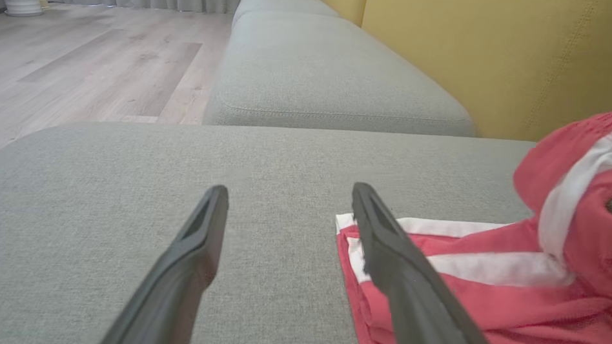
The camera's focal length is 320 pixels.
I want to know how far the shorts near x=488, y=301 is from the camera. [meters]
Somewhere near 0.207 meters.
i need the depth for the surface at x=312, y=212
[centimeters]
The depth is 28.1 centimeters.
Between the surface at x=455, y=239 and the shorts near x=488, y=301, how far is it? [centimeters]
5.9 centimeters or so.
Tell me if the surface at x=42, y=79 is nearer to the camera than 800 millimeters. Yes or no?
No
